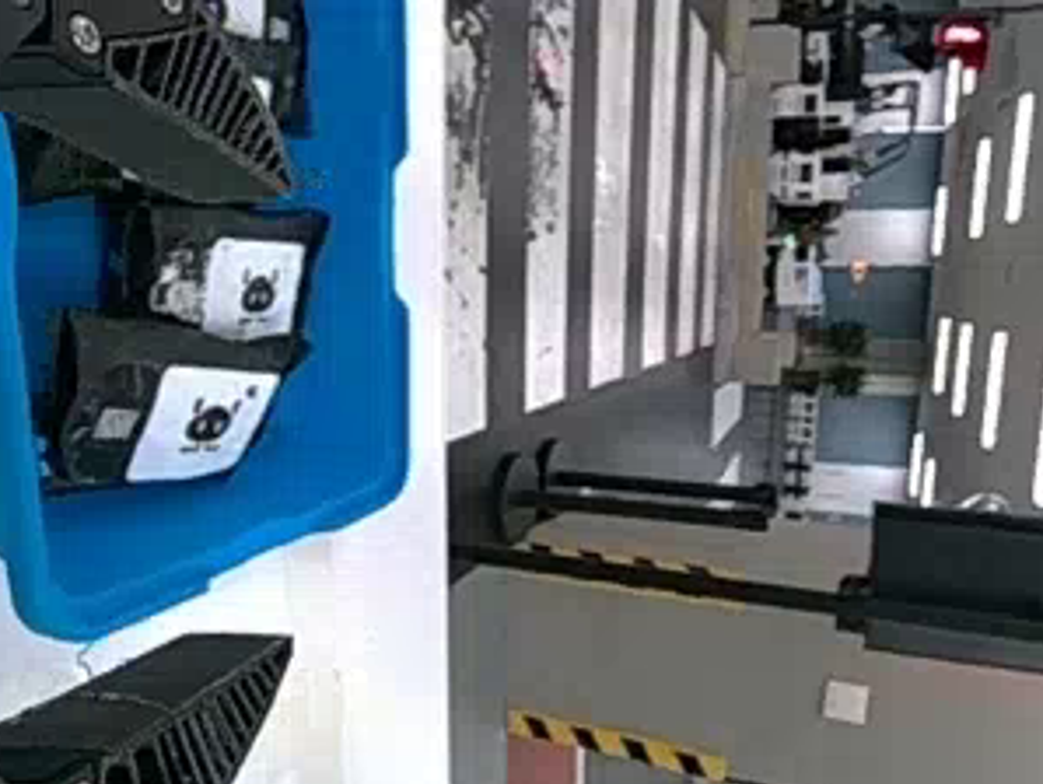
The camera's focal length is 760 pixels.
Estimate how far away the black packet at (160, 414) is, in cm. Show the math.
Physical span ≈ 9.8 cm
Edge pixels: (50, 399), (261, 428)
Apparent span = √((261 - 50)² + (428 - 399)²) = 213 px
Distance from the camera = focal length · physical span / apparent span = 760 · 9.8 / 213 = 35.0 cm
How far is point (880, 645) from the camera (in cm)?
169.1
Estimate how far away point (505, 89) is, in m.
2.408
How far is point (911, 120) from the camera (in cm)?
1045.4
